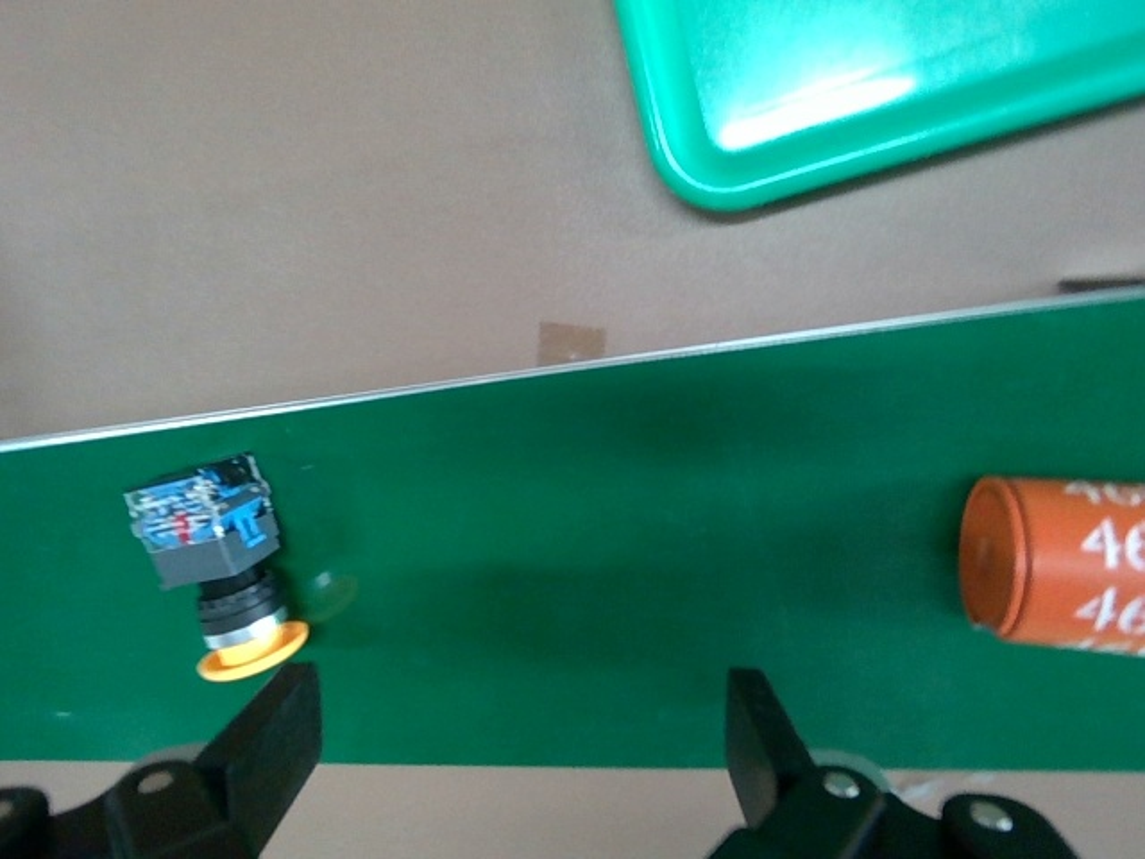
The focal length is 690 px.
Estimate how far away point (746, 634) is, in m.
0.235
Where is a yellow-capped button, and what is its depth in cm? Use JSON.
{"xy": [217, 569], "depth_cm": 24.5}
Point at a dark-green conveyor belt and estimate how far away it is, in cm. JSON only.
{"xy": [625, 539], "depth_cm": 23.7}
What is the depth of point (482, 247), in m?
0.297
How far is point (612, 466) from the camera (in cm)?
23.3
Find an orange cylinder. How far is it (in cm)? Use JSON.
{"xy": [1056, 580], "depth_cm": 17.3}
